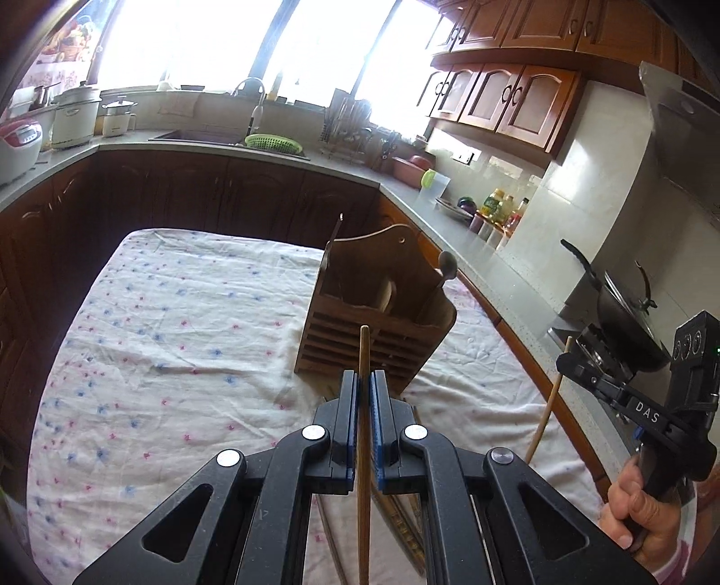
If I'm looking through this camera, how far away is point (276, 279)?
46.8 cm
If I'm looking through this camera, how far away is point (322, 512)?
20.5 cm
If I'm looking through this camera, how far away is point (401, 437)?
7.5 cm
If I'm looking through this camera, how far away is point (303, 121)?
154.9 cm
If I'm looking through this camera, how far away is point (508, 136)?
96.7 cm
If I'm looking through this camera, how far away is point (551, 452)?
33.9 cm
